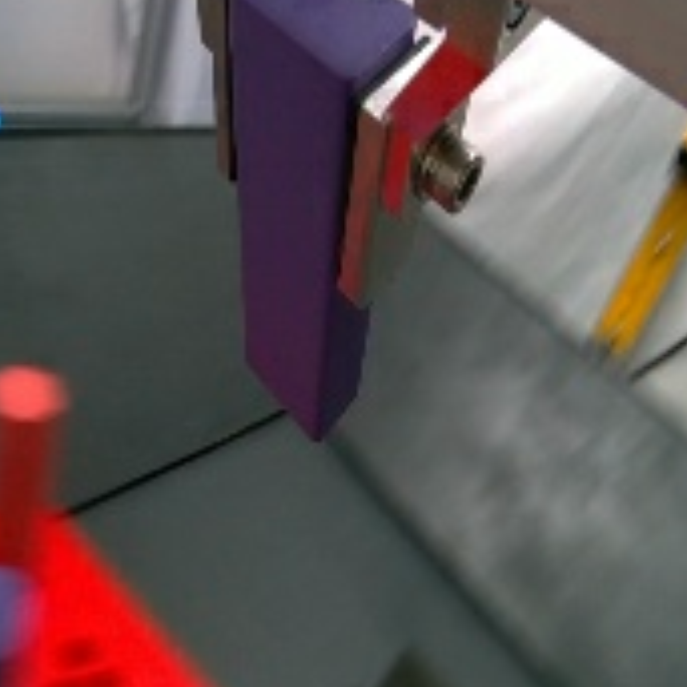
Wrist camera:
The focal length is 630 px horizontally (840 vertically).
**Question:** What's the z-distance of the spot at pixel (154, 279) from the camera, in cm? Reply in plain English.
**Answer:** Close to 50.7 cm.

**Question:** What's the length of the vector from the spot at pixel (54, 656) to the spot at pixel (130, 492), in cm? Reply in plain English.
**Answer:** Around 16.6 cm.

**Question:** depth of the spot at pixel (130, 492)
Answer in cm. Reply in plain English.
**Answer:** It's 48.1 cm away.

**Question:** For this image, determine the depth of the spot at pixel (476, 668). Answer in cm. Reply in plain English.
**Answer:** It's 51.5 cm away.

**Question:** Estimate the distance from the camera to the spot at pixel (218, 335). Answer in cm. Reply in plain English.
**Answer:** Depth: 55.7 cm.

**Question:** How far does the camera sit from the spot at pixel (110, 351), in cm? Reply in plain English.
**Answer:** It's 47.1 cm away.

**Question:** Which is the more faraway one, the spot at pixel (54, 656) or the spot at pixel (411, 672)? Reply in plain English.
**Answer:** The spot at pixel (411, 672) is the farther one.

